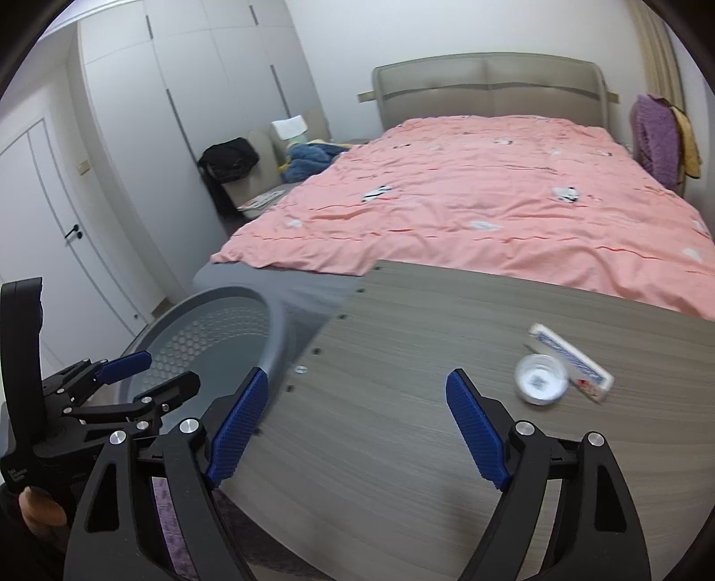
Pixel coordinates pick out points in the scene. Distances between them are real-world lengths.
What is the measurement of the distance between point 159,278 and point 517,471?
2154mm

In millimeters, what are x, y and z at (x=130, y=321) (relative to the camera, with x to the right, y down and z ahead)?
(-1757, 170, 1578)

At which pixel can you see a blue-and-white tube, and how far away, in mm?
(572, 361), 162 mm

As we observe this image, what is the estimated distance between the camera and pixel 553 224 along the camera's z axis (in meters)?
0.462

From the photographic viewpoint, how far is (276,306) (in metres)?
0.297

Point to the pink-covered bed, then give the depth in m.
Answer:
(492,209), 0.576 m

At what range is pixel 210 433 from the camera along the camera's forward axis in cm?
7.2

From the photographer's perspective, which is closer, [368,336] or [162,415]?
[162,415]

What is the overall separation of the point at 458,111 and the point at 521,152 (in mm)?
1101

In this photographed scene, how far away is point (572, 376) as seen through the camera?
16.1 centimetres

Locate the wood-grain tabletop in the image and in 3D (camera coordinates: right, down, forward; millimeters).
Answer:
[402,402], at (34, 79, 200)

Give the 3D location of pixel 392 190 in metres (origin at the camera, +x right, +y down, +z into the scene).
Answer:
(0.106, -0.334, 0.794)

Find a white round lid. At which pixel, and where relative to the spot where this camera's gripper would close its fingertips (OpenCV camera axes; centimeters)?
[540,379], offset (14.0, 2.5, 4.3)

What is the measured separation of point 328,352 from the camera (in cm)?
25.9

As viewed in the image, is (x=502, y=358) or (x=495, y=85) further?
(x=495, y=85)

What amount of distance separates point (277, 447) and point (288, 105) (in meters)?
2.557

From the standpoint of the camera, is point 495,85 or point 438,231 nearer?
point 438,231

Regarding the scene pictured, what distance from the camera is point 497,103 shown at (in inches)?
56.13

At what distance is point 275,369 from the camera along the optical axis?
0.772ft

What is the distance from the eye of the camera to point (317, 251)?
0.645 m

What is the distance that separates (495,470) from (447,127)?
6.373 ft
